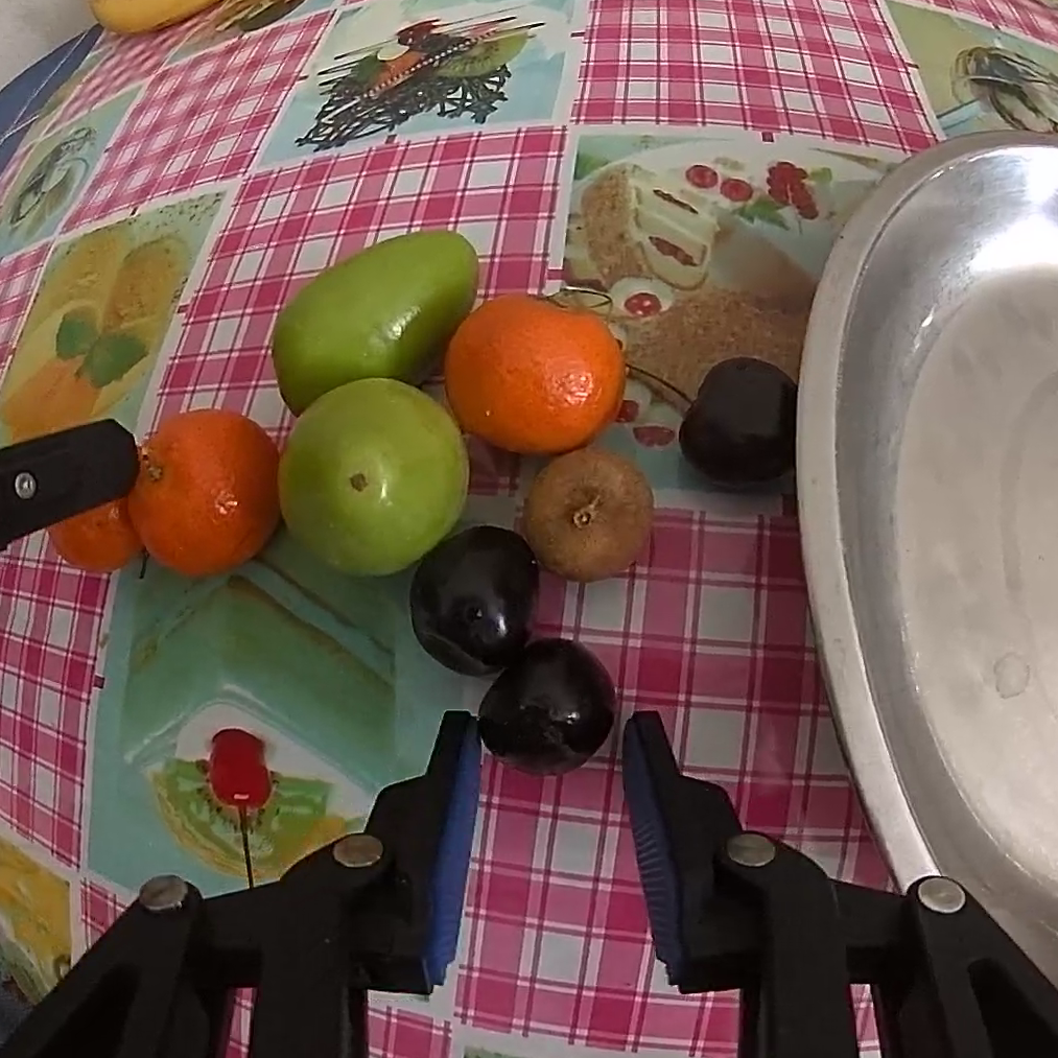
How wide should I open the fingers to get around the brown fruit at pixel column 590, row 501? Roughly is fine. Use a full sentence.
A grasp on the brown fruit at pixel column 590, row 501 requires a jaw opening of about 24 millimetres.
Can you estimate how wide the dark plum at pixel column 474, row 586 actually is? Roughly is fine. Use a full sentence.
A gripper closing on the dark plum at pixel column 474, row 586 needs an opening of about 24 millimetres.
